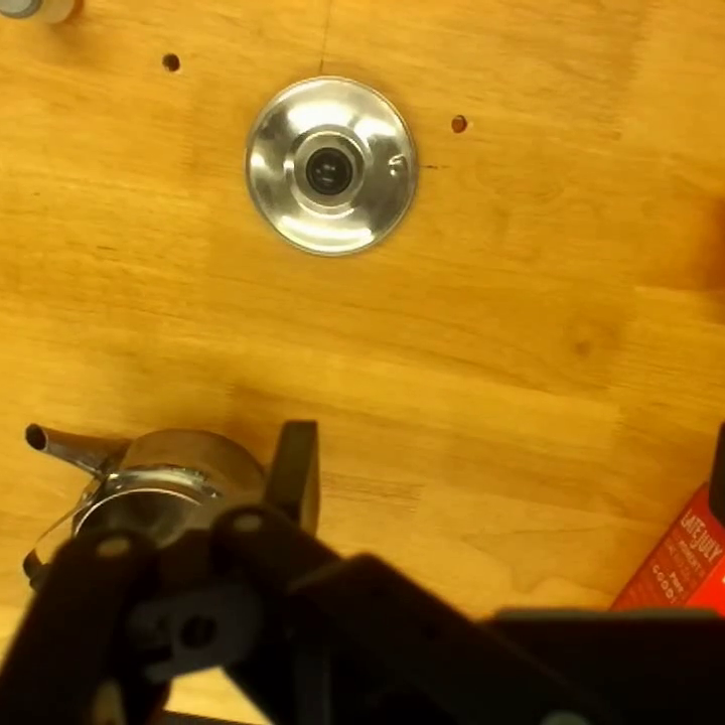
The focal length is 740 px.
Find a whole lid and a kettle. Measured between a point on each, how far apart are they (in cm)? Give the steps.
Whole lid: pixel (330, 221), depth ≈ 40.7 cm
Kettle: pixel (200, 464), depth ≈ 42.4 cm
Gap in the image plane ≈ 15.6 cm
Depth gap = 42.4 - 40.7 = 1.7 cm
Straight-line distance = √(gap in the image plane² + depth gap²) = √(15.6² + 1.7²) = 15.7 cm
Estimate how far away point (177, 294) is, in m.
0.440
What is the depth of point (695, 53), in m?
0.389
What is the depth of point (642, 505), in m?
0.482
